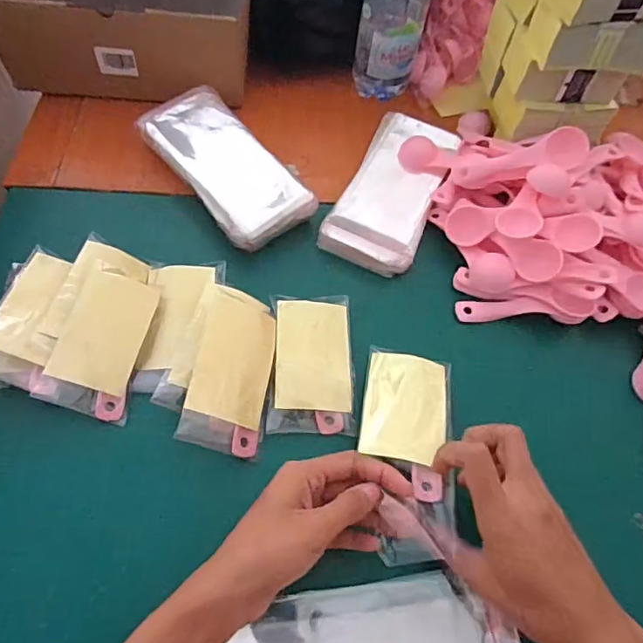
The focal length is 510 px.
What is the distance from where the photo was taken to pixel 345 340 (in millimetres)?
426

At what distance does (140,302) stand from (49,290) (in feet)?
0.234

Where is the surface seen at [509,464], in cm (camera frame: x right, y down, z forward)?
(11.4, 8.6, 32.6)

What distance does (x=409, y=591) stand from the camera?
13.42 inches

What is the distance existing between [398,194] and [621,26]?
0.222 metres

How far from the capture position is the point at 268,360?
40.2 cm

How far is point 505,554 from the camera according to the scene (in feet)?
0.979

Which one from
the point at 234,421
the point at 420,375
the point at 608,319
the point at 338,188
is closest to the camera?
the point at 234,421

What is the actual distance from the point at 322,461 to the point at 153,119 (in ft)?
1.195

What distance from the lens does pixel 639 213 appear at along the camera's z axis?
46.3 centimetres

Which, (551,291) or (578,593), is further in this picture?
(551,291)

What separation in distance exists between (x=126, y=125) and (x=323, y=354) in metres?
0.336

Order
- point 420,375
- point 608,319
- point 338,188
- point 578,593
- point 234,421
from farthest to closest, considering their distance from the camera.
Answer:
point 338,188 > point 608,319 > point 420,375 > point 234,421 > point 578,593

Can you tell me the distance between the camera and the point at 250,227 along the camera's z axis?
1.431ft

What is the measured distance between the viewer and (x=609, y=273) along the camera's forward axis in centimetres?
44.0

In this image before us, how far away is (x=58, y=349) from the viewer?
0.373 metres

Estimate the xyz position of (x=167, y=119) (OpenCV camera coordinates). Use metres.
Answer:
(-0.152, -0.200, 0.480)

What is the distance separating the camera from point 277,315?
0.421m

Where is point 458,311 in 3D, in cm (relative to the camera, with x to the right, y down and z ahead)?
(11.9, -1.1, 45.8)

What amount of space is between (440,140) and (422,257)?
0.456 ft

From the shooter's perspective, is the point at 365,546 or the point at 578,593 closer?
the point at 578,593

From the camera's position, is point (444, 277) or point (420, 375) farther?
point (444, 277)

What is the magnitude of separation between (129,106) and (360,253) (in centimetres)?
31.3
